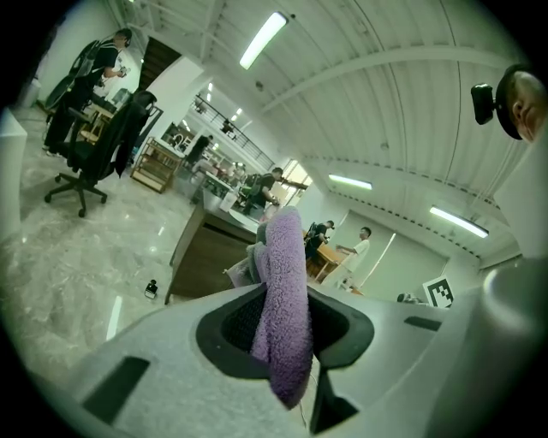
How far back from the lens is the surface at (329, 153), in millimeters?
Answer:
approx. 2988 millimeters
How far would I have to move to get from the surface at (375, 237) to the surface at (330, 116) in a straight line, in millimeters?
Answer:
approx. 3746 millimeters
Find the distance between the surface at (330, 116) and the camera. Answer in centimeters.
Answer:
approx. 190.6 centimeters
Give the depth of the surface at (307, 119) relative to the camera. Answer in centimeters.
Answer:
approx. 231.1 centimeters
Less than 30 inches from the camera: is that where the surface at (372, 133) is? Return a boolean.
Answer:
false
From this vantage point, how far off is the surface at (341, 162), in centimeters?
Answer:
approx. 292.8 centimeters
